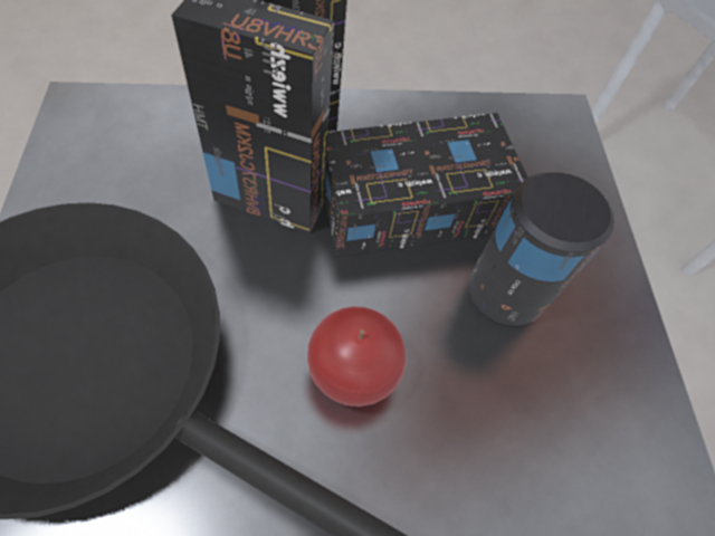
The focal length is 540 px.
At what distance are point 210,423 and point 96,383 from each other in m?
0.112

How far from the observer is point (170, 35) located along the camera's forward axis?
5.127 ft

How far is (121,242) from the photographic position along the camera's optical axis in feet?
1.467

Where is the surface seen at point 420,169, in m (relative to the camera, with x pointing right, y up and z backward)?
(0.052, 0.082, -0.460)

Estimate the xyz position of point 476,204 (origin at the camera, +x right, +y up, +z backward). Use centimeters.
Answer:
(9.7, 5.2, -45.5)

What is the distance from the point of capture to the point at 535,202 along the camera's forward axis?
371 mm

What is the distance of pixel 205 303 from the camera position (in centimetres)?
41.0

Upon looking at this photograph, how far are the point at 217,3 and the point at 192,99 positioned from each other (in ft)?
0.248

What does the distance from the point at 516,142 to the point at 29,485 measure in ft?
1.708

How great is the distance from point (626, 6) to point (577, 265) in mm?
1774

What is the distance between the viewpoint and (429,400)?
422 millimetres

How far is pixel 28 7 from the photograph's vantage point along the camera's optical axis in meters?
1.581

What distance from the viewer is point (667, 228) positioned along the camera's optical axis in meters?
1.342

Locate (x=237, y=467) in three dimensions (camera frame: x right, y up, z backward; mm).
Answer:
(-75, -125, -335)

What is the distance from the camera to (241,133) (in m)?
0.406

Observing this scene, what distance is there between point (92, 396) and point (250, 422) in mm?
121

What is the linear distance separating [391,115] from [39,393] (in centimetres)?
41.7

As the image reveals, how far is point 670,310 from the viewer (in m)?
1.226
